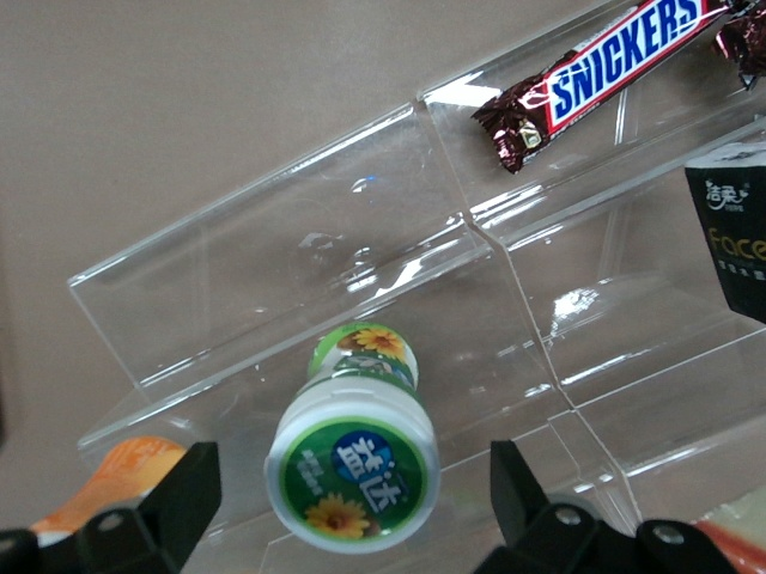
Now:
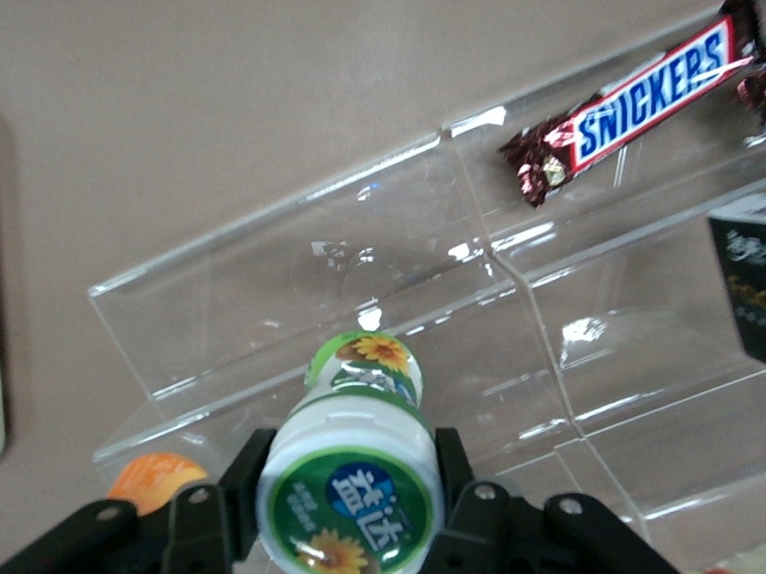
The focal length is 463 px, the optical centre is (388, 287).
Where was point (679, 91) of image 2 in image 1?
[653, 44]
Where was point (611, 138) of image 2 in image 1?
[585, 97]
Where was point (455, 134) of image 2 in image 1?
[429, 102]
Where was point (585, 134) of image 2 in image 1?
[560, 94]
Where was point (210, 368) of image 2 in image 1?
[193, 354]
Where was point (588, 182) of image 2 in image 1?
[568, 146]
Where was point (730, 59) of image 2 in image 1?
[704, 9]
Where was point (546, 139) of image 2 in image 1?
[520, 101]
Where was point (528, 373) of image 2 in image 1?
[514, 344]
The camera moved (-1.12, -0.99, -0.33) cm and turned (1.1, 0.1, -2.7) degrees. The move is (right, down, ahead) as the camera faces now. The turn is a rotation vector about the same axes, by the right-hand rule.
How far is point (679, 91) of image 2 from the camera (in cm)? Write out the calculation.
Same point in image 1: (653, 44)
Lens distortion: small
With the camera's turn undone = (653, 44) rotated by (-1.1, -0.1, 2.7) degrees = (660, 68)
Disparity in y = 68 − 91 = -23 px
Pixels from centre = 68 − 287 = -219 px
Depth = (focal length × move down − pixels from centre × move ahead) ÷ disparity = (463 × (-0.99) − (-219) × (-0.33)) ÷ (-23) = (-458.37 − 72.27) ÷ (-23) = -530.64 ÷ (-23) = 23.1 cm
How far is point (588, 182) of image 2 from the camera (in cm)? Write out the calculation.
Same point in image 1: (568, 146)
Lens distortion: small
With the camera's turn undone = (568, 146) rotated by (-1.1, -0.1, 2.7) degrees = (572, 164)
Disparity in y = 164 − 182 = -18 px
Pixels from centre = 164 − 287 = -123 px
Depth = (focal length × move down − pixels from centre × move ahead) ÷ disparity = (463 × (-0.99) − (-123) × (-0.33)) ÷ (-18) = (-458.37 − 40.59) ÷ (-18) = -498.96 ÷ (-18) = 27.7 cm
